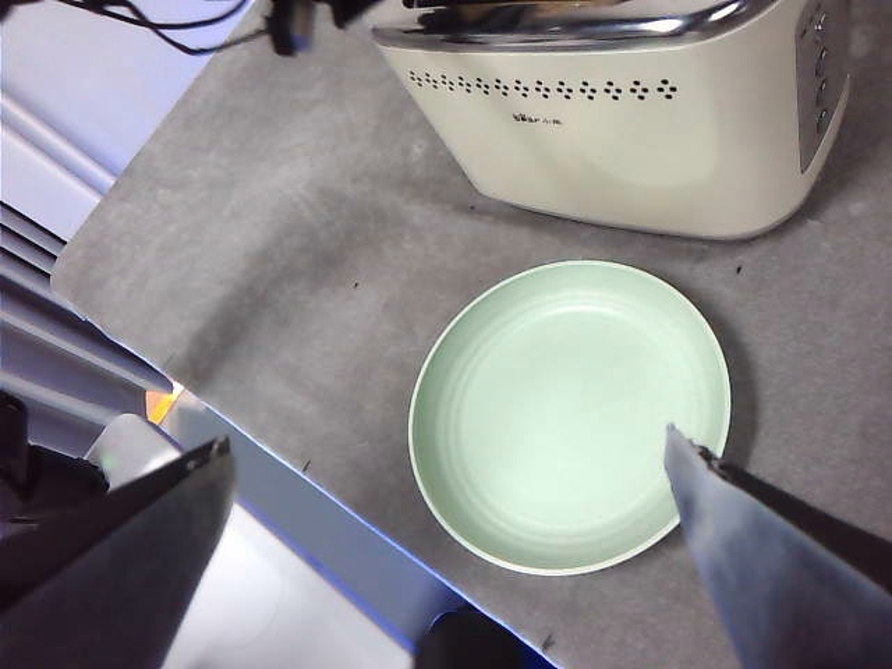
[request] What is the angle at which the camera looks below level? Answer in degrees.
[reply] approximately 51°
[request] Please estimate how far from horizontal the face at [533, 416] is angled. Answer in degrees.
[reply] approximately 4°
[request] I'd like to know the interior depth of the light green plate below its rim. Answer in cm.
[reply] approximately 2.2 cm
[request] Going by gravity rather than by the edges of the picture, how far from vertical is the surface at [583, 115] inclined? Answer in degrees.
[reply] approximately 1°
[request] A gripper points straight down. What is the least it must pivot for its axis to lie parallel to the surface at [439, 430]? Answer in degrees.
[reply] approximately 52°
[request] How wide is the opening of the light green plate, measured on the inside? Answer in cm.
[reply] approximately 19.0 cm
